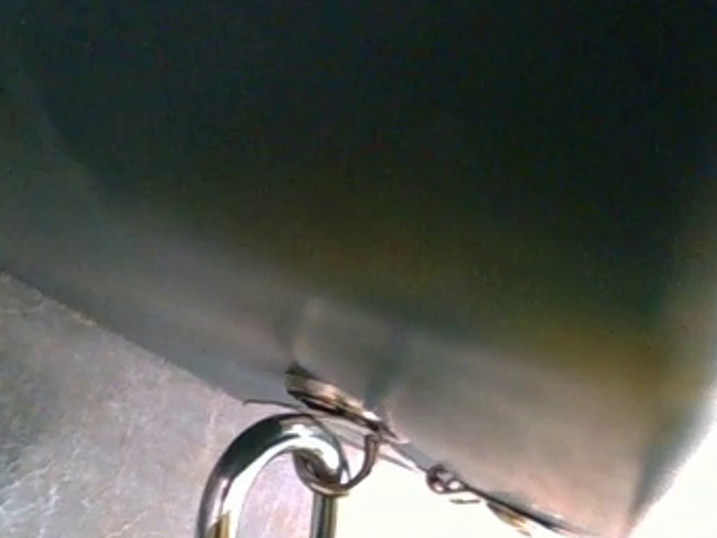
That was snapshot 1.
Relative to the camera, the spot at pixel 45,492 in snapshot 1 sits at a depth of 11 centimeters.
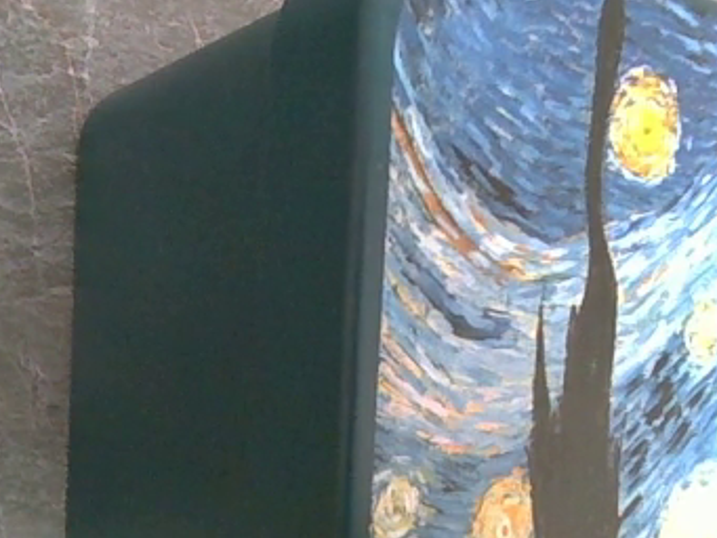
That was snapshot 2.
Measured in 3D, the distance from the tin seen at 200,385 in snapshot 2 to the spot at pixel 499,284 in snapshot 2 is 3 centimeters.
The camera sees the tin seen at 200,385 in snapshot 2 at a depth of 9 centimeters.
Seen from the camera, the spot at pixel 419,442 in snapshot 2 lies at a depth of 8 centimeters.
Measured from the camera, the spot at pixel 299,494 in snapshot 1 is 21 centimeters away.
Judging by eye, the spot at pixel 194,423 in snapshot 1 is 15 centimeters from the camera.
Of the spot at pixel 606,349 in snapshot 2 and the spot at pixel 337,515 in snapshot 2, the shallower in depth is the spot at pixel 337,515 in snapshot 2.
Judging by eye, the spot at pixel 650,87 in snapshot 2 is 10 centimeters from the camera.
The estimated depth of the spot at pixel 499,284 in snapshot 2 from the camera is 8 centimeters.
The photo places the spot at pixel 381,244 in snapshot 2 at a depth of 7 centimeters.
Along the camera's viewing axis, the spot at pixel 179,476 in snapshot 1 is 15 centimeters out.
